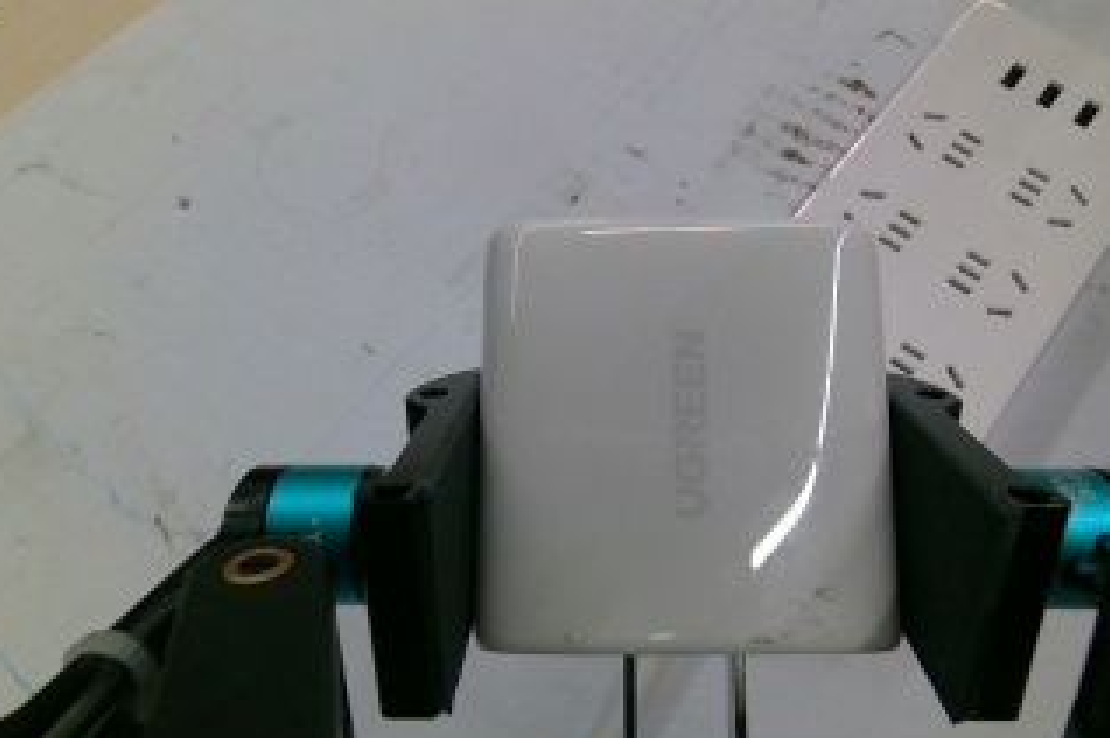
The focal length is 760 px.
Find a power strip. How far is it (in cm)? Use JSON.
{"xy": [999, 166], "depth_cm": 25.4}
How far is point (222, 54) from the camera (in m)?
0.317
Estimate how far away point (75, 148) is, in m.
0.299
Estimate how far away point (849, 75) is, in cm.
30.7
